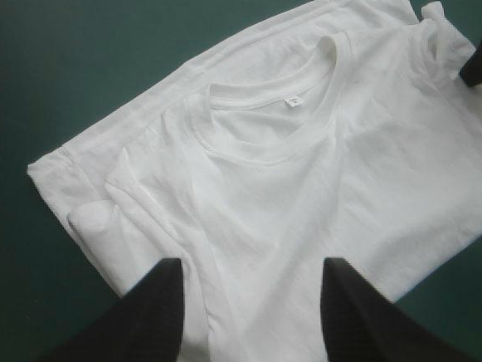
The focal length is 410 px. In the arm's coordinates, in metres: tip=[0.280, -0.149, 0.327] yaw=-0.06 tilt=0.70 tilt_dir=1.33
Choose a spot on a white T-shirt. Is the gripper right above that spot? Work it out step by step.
White T-shirt: pixel (356, 157)
Where the gripper would land: (216, 306)
Error right in the image ~ 0.144 m
Error up in the image ~ 0.141 m
Image right, in the arm's axes = (cos(yaw), sin(yaw)) = (cos(-0.06), sin(-0.06)) = (0.998, -0.060)
Image up, in the arm's axes = (-sin(yaw), cos(yaw)) = (0.060, 0.998)
Move = error right * image right + error up * image up = 0.144 * (0.998, -0.060) + 0.141 * (0.060, 0.998) = (0.152, 0.132) m
New position = tip + move = (0.280, -0.149) + (0.152, 0.132) = (0.432, -0.017) m
Distance to move = sqrt(0.152**2 + 0.132**2) = 0.201 m
Lined up (within 0.02 m)? 0.201 >= 0.02, so no
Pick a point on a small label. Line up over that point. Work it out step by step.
Small label: pixel (293, 101)
Where the gripper would land: (216, 306)
Error right in the image ~ 0.082 m
Error up in the image ~ 0.200 m
Image right, in the arm's axes = (cos(yaw), sin(yaw)) = (cos(-0.06), sin(-0.06)) = (0.998, -0.060)
Image up, in the arm's axes = (-sin(yaw), cos(yaw)) = (0.060, 0.998)
Move = error right * image right + error up * image up = 0.082 * (0.998, -0.060) + 0.200 * (0.060, 0.998) = (0.094, 0.195) m
New position = tip + move = (0.280, -0.149) + (0.094, 0.195) = (0.374, 0.046) m
Distance to move = sqrt(0.094**2 + 0.195**2) = 0.216 m
Already lined up (within 0.02 m)? 0.216 >= 0.02, so no
